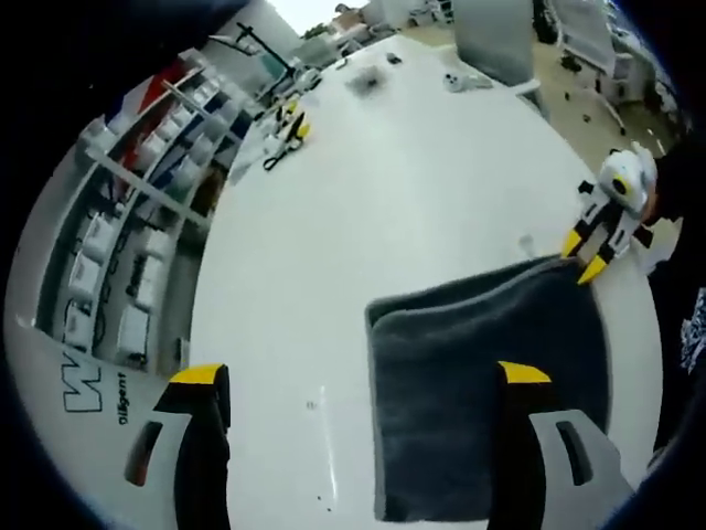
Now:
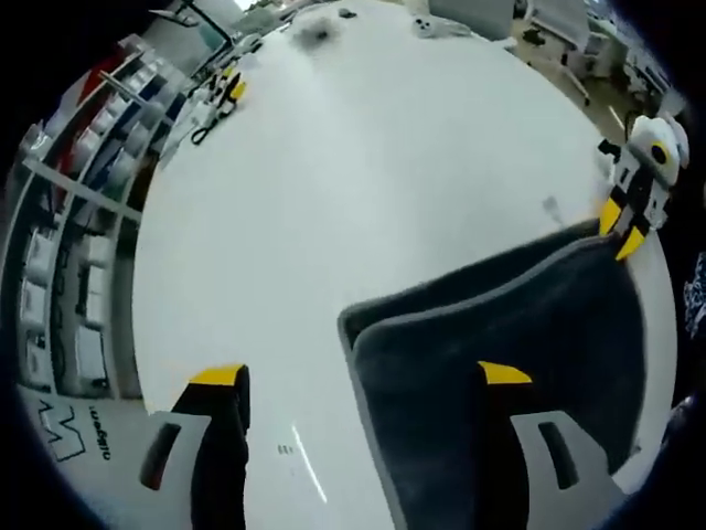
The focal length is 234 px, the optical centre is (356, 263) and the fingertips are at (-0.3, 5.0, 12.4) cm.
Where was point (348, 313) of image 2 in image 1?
[372, 304]
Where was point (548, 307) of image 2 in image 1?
[507, 315]
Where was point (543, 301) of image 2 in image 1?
[502, 310]
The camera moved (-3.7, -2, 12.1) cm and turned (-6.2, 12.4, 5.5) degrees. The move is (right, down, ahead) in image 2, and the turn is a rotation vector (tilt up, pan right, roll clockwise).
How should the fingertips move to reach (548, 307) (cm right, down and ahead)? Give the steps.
Same point in image 1: (507, 315)
Lens distortion: too large to triangulate
Depth ≈ 15.3 cm
Right of the camera ≈ 17.1 cm
Down from the camera ≈ 4.0 cm
Offset = (right, down, depth) - fingertips = (17.1, 4.0, 15.3) - (-0.3, 5.0, 12.4) = (17.4, -1.0, 2.9) cm
Between the fingers? no
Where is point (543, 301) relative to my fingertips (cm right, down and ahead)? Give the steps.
Same point in image 1: (502, 310)
Lens distortion: too large to triangulate
Depth ≈ 15.7 cm
Right of the camera ≈ 16.6 cm
Down from the camera ≈ 3.5 cm
Offset = (right, down, depth) - fingertips = (16.6, 3.5, 15.7) - (-0.3, 5.0, 12.4) = (16.9, -1.5, 3.3) cm
Between the fingers? no
